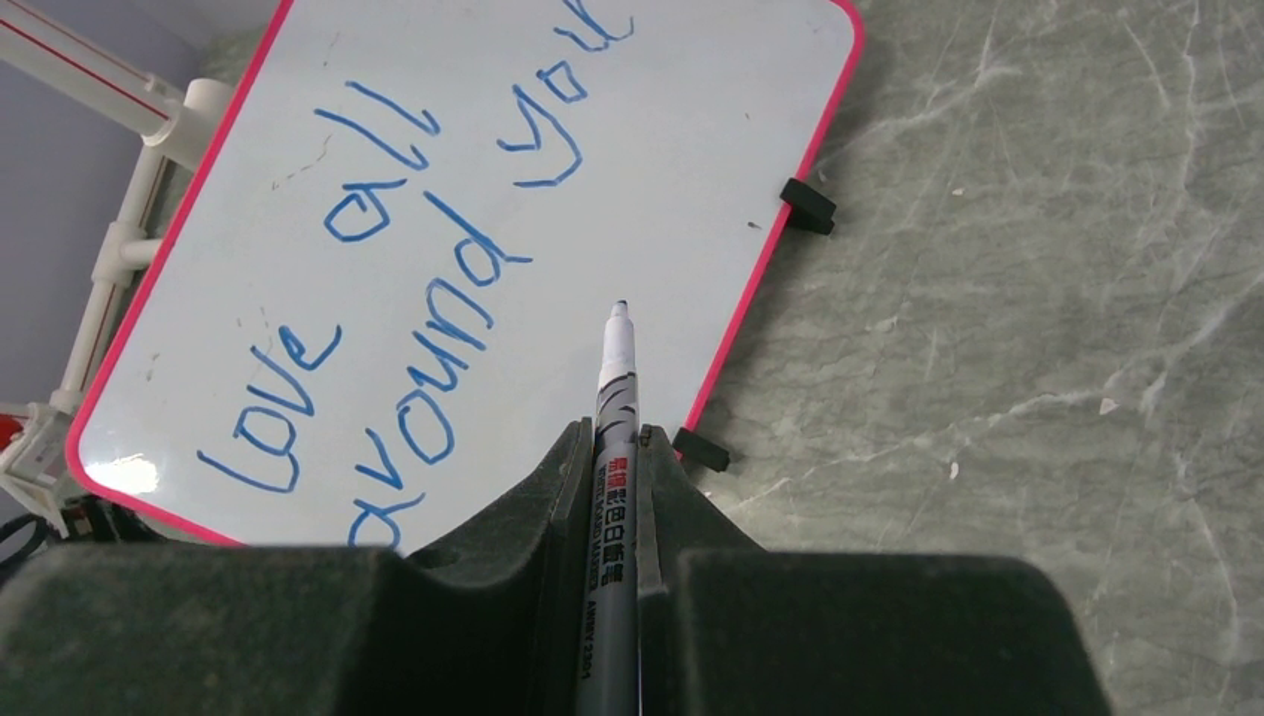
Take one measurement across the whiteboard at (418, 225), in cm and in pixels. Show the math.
Physical size ~ 29.8 cm
Edges: (217, 136), (722, 360)
Size in the image = sqrt((722 - 217)**2 + (360 - 136)**2) = 552 px
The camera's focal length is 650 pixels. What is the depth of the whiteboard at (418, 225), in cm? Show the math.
Depth = focal length * physical size / size in the image = 650 * 29.8 / 552 = 35.1 cm
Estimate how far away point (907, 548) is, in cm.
31.9
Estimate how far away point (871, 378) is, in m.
0.349
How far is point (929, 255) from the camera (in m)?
0.354
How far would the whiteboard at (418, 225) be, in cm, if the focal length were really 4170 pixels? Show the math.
Depth = focal length * physical size / size in the image = 4170 * 29.8 / 552 = 225.1 cm
